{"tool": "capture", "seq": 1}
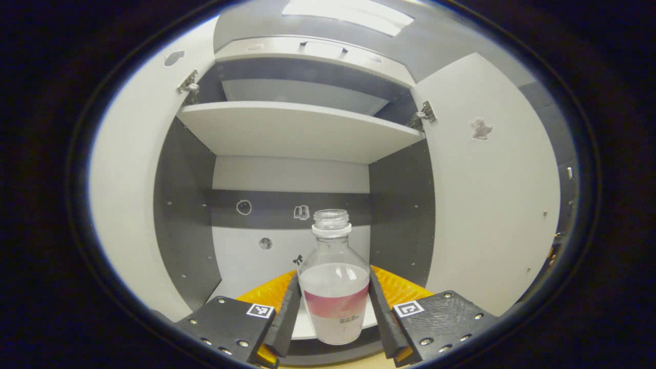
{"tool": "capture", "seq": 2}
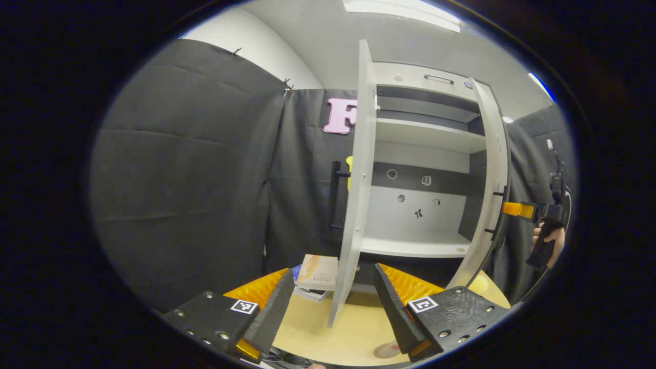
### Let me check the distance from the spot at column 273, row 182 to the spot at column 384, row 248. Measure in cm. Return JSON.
{"estimate_cm": 85.7}

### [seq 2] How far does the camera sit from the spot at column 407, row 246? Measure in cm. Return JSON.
{"estimate_cm": 49.5}

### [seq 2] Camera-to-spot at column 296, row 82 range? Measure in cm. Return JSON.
{"estimate_cm": 152.4}

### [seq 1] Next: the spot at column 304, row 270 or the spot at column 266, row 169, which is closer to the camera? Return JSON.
{"estimate": "spot at column 304, row 270"}

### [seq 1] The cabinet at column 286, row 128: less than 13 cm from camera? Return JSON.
{"estimate": false}

